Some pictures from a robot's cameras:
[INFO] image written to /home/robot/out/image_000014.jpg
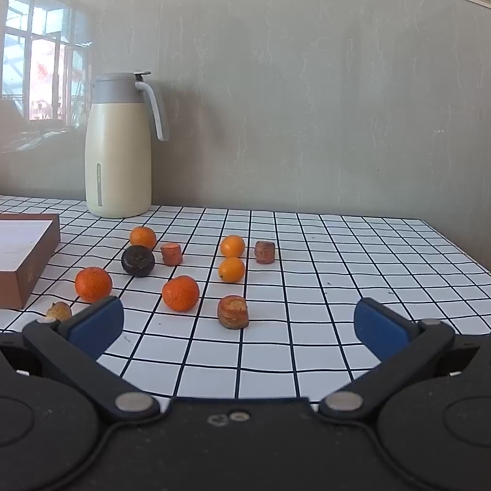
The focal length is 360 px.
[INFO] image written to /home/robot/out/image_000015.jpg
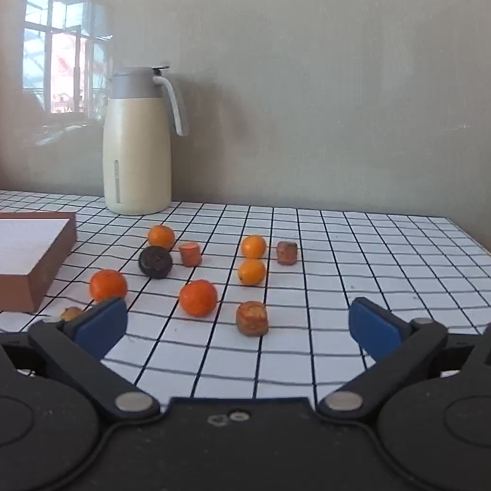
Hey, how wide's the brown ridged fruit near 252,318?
~3.0cm
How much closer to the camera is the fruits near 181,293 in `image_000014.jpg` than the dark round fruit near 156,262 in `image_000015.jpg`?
6.8cm
